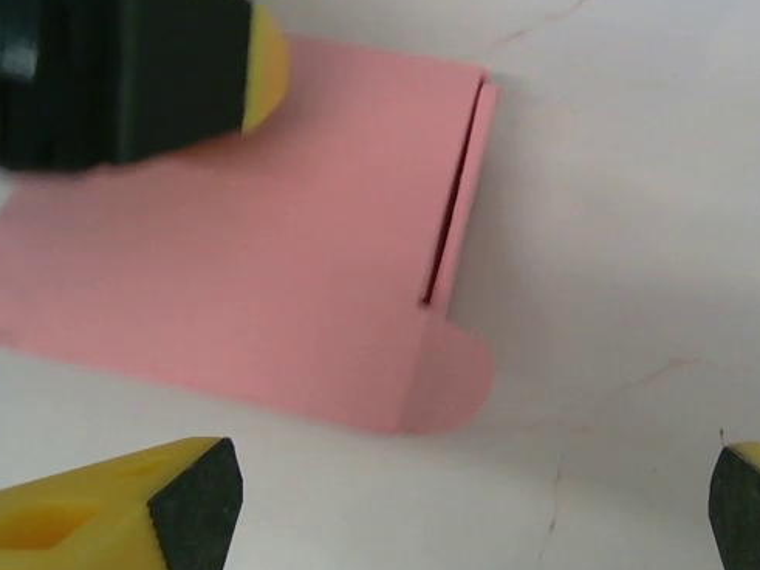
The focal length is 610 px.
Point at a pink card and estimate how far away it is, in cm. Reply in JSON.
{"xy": [273, 268], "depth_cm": 19.0}
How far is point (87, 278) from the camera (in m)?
0.184
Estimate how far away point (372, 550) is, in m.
0.208
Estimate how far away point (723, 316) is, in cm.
24.1
